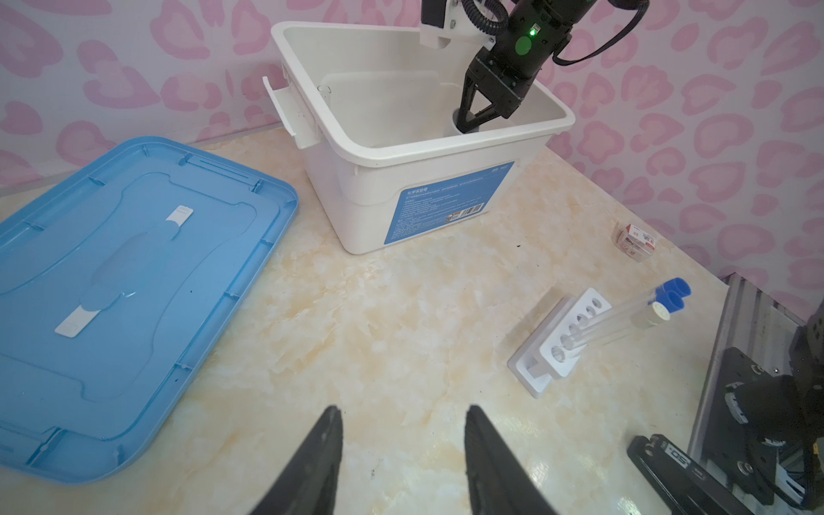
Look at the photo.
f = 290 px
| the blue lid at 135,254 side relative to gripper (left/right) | left |
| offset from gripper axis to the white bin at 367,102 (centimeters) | 4 to the left / 9 up |
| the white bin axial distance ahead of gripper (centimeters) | 43 |
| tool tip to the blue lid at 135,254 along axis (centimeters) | 23 |
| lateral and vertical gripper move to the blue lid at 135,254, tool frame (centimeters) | 29 to the left / 5 down |
